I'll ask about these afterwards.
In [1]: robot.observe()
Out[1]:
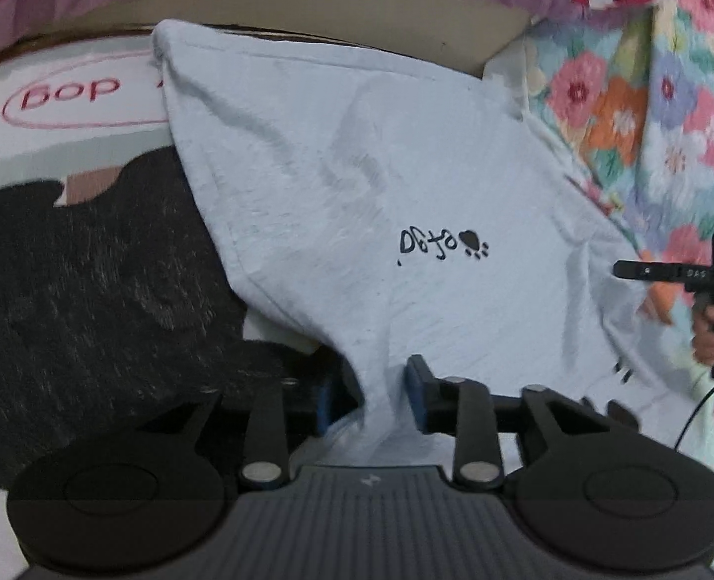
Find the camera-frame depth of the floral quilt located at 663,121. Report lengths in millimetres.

about 473 millimeters

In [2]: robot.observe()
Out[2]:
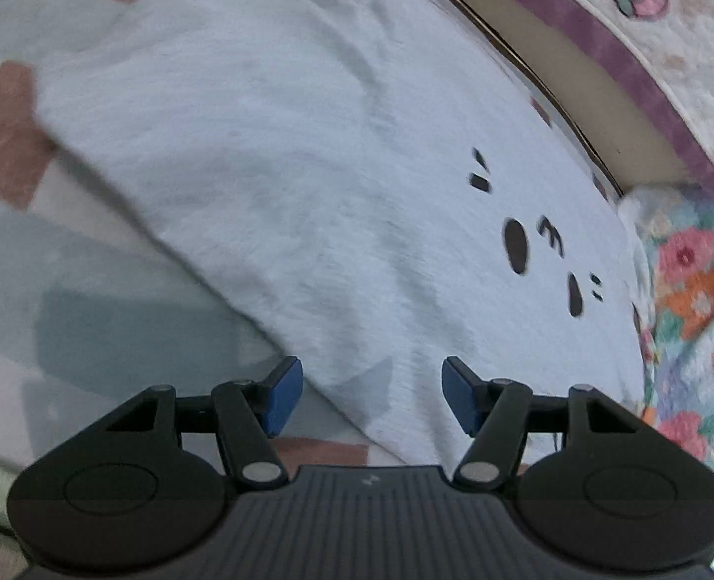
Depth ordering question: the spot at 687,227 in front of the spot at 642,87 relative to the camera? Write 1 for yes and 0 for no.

0

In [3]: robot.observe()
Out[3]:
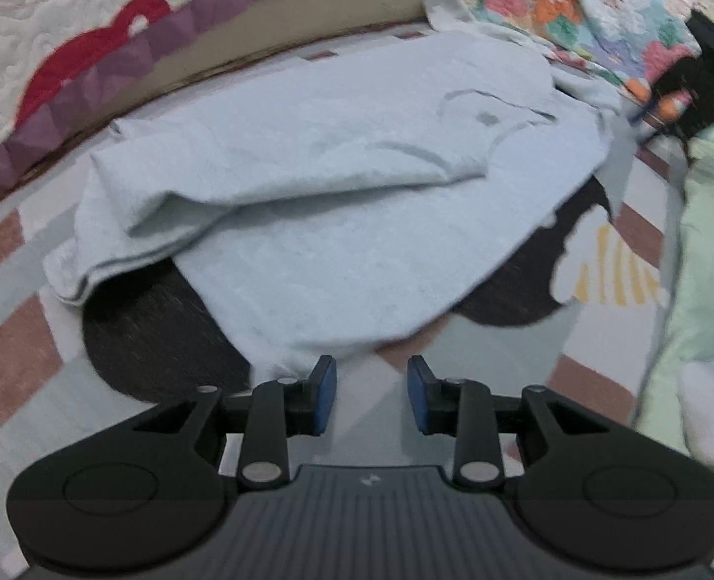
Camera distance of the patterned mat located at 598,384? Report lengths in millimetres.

about 166 millimeters

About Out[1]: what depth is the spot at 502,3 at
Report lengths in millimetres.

about 346 millimeters

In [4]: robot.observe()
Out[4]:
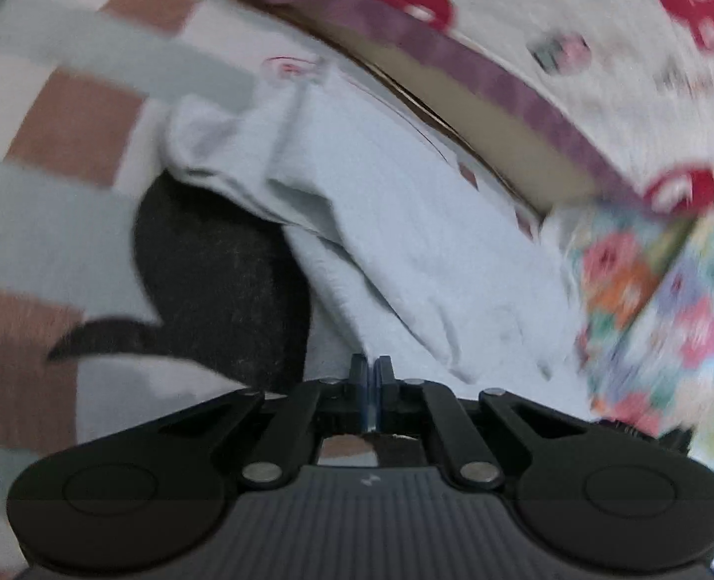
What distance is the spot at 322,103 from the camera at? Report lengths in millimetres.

about 224 millimeters

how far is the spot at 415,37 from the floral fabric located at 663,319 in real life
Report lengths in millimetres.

about 818 millimeters

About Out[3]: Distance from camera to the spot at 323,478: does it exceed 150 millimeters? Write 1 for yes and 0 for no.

0

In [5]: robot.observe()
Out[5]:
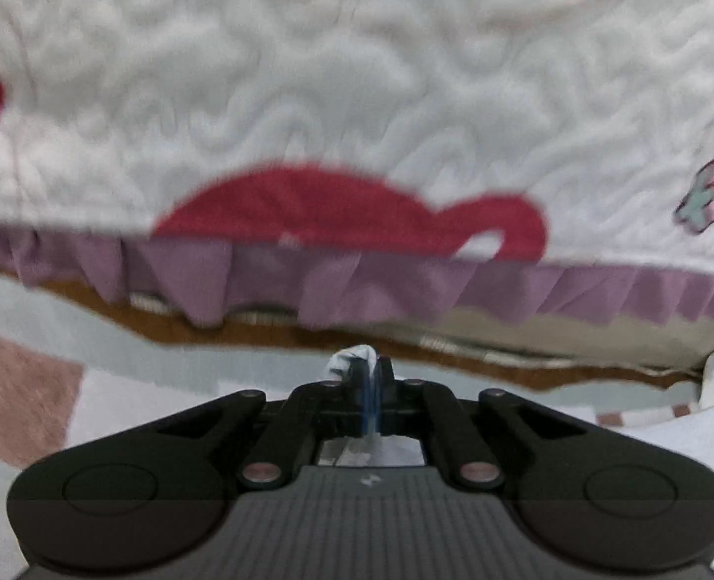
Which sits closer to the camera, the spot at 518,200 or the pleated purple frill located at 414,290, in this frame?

the spot at 518,200

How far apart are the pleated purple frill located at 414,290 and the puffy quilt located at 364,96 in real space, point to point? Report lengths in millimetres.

about 104 millimeters

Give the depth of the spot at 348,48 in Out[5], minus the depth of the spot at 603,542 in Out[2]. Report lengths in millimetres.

93 millimeters

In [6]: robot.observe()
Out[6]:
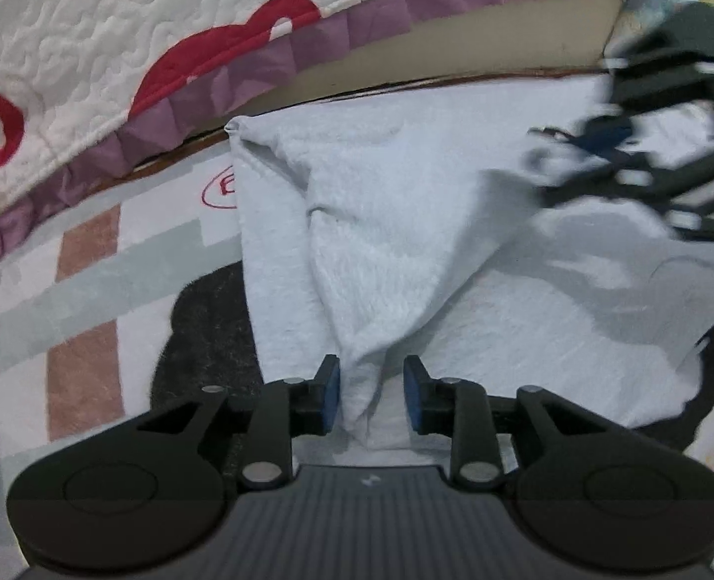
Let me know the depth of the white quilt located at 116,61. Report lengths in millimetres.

about 241 millimeters

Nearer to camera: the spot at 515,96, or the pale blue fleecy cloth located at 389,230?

the pale blue fleecy cloth located at 389,230

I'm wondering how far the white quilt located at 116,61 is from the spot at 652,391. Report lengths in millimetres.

about 477 millimeters

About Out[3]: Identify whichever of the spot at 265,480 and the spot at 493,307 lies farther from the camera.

the spot at 493,307

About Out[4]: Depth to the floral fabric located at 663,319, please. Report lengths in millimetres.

about 666 millimeters

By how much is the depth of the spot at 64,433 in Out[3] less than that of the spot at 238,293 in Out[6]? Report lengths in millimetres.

79 millimeters

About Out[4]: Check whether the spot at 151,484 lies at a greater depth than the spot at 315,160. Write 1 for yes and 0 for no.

0

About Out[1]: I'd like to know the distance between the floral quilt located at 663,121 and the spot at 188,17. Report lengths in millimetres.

about 770 millimeters

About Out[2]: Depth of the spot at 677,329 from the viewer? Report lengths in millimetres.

about 551 millimeters

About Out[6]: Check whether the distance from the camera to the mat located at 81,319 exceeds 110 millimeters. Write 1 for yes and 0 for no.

1

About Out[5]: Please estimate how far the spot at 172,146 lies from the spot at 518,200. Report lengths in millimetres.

about 169 millimeters

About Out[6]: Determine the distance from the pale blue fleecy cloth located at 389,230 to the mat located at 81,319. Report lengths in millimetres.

about 226 millimeters

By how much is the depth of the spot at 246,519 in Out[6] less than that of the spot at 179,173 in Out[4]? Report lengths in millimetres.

125 millimeters

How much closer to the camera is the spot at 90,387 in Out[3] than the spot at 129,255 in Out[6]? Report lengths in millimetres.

93 millimeters

